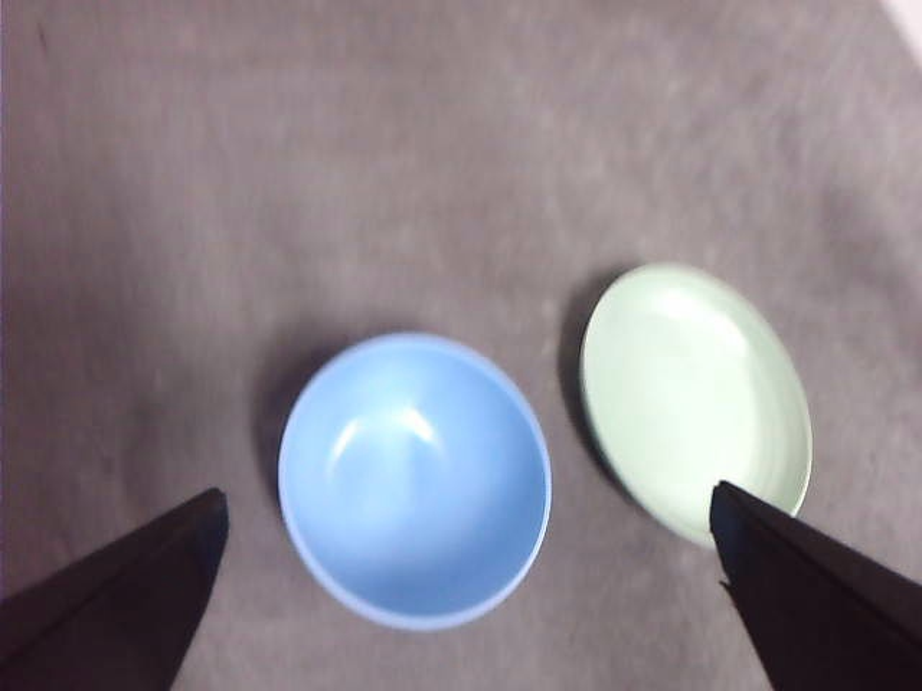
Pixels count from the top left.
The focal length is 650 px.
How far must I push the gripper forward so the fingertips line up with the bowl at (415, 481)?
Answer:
20.8 centimetres
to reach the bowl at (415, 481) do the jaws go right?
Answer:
no
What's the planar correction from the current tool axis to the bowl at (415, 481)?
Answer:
left by 3.2 centimetres / down by 12.6 centimetres
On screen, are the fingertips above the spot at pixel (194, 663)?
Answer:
yes
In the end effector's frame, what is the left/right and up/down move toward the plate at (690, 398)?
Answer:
right by 15.5 centimetres / down by 12.7 centimetres
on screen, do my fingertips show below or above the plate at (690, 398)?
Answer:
below
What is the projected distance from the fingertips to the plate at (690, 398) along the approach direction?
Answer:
32.0 centimetres
